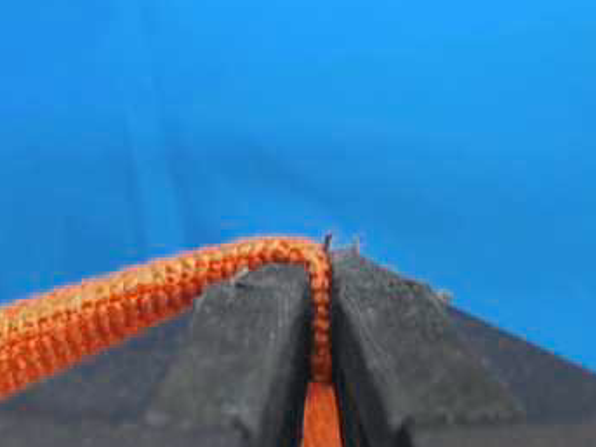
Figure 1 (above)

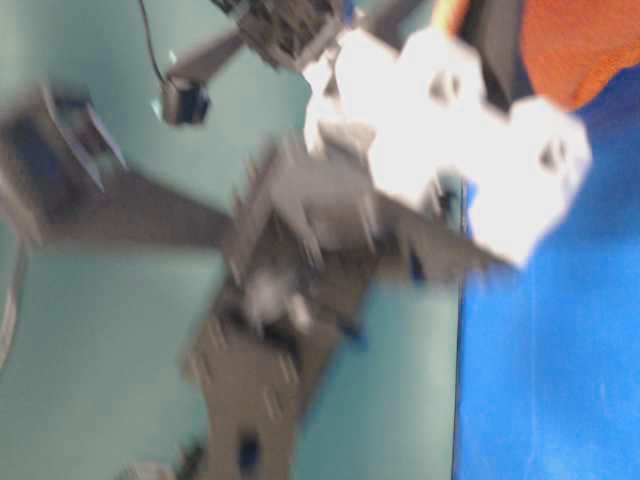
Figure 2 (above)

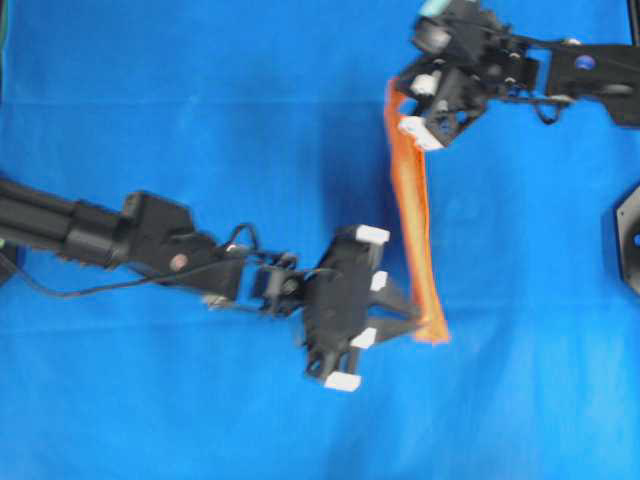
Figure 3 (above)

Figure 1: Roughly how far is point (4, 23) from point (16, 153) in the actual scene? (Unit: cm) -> Just about 5.7 cm.
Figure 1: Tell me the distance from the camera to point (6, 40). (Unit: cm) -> I'd estimate 36.3 cm.
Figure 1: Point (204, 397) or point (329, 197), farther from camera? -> It would be point (329, 197).
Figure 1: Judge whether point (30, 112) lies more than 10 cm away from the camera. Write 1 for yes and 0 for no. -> 1
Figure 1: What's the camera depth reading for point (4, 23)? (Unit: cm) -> Looks like 36.8 cm.
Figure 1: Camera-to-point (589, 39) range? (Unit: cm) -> 34.5 cm.
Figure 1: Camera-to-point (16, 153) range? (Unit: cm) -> It's about 33.5 cm away.
